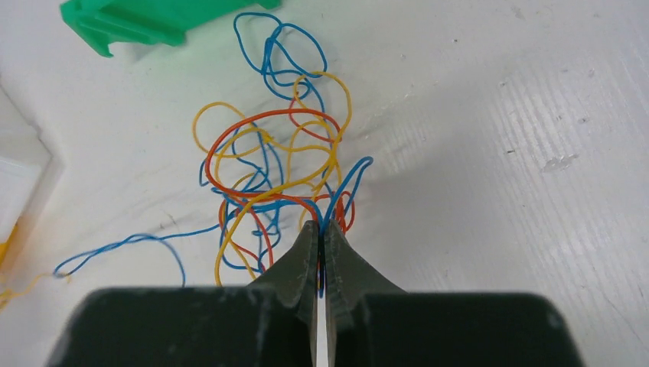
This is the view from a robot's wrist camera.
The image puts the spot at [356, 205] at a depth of 23.1 cm.
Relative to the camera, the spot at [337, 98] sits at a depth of 22.6 cm.
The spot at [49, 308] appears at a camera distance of 40.0 cm.
